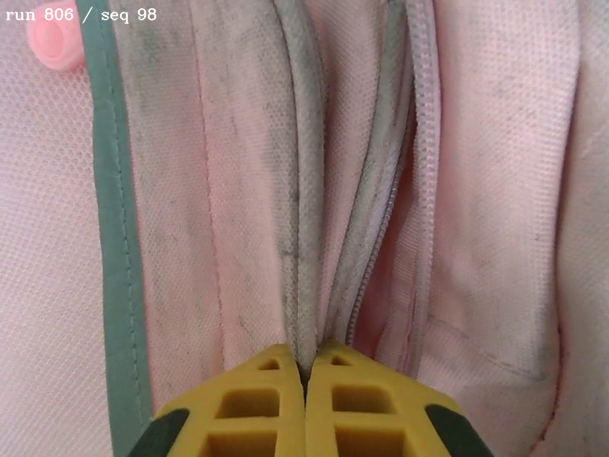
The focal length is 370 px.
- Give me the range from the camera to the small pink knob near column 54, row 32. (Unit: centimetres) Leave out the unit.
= 9.4
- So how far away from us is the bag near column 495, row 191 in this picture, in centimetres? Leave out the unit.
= 7.9
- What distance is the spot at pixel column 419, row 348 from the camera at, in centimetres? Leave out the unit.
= 9.7
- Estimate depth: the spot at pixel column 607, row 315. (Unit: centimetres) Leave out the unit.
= 7.6
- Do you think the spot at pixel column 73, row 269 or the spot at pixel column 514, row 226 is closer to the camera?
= spot at pixel column 514, row 226
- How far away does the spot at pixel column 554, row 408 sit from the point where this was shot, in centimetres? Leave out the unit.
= 9.2
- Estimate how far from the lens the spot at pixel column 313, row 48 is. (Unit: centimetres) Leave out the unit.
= 7.2
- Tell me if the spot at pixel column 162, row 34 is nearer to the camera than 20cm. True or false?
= true
